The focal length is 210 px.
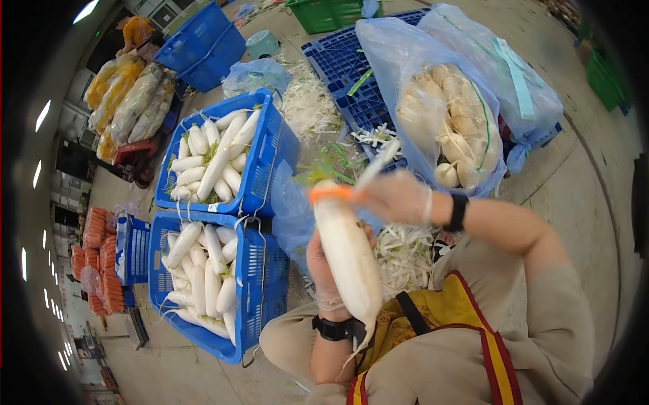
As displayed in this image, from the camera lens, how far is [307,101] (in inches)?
39.67

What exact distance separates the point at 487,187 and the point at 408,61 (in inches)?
16.75

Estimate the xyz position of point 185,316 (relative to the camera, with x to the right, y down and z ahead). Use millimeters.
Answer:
(-603, 449, 599)

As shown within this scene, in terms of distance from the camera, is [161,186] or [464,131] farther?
[161,186]

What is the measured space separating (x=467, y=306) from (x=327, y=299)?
0.273 meters

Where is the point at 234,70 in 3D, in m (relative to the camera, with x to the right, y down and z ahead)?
(-0.589, -0.820, 0.950)

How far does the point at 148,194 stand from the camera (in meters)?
1.536

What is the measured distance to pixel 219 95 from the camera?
5.004 feet

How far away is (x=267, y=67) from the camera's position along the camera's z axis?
0.975m

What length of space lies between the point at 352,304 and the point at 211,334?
66.0cm

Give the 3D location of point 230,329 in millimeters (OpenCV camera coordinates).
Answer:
(-344, 414, 548)

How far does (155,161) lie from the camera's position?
166.4 centimetres

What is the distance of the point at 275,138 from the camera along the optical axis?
0.706 m

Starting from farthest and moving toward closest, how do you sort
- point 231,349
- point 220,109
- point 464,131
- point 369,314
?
point 220,109, point 231,349, point 464,131, point 369,314

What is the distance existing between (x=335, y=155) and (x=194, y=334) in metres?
0.953

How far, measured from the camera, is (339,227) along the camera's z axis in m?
0.279

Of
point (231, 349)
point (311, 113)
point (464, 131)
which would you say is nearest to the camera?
point (464, 131)

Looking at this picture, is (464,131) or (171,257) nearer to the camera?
(464,131)

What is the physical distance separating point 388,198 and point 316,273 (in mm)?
149

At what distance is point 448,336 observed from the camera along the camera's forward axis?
0.198 metres

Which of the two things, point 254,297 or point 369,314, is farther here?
point 254,297

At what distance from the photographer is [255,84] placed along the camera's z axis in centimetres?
97.0

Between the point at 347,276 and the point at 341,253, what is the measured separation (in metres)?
0.032
